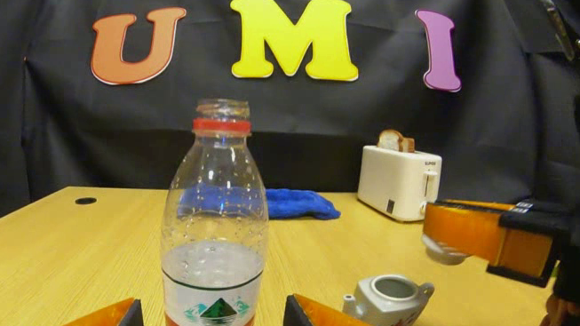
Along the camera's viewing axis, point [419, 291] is 8 inches out.
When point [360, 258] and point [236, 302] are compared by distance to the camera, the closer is point [236, 302].
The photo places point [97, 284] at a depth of 9 inches.
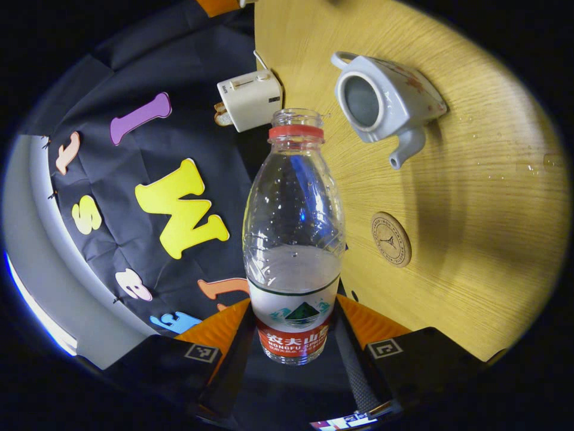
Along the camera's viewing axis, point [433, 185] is 6 inches out.
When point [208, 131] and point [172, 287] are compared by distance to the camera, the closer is point [208, 131].
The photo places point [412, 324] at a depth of 11 inches.
